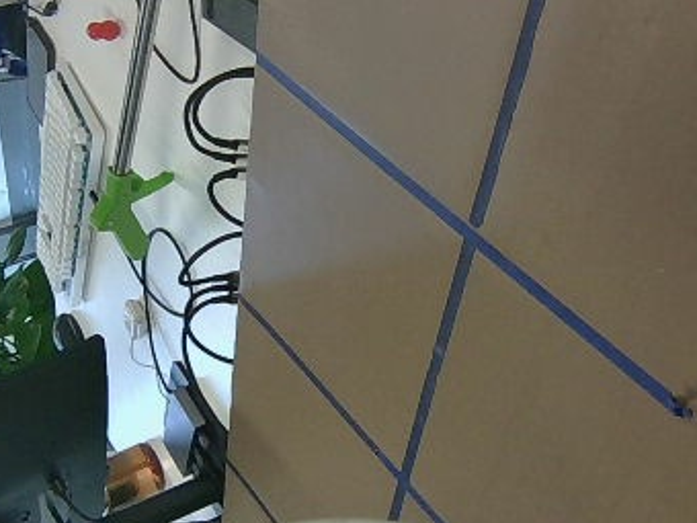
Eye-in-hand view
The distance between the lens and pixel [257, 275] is 82.1 cm.
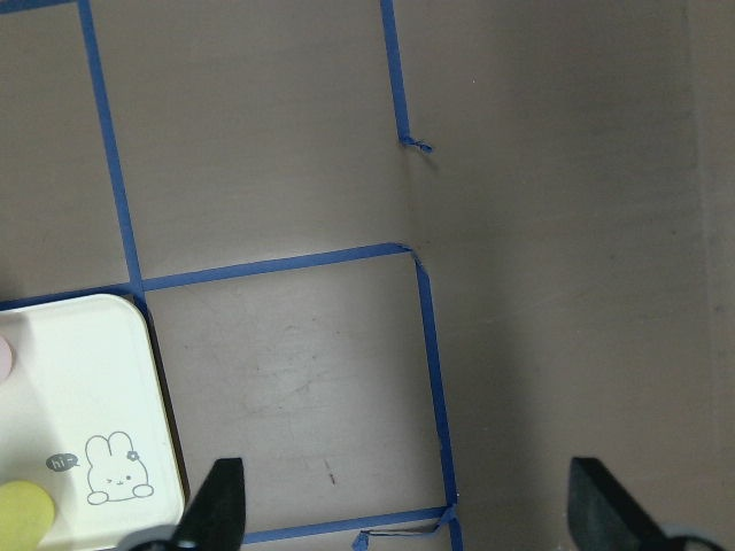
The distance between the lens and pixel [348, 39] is 42.6 cm.
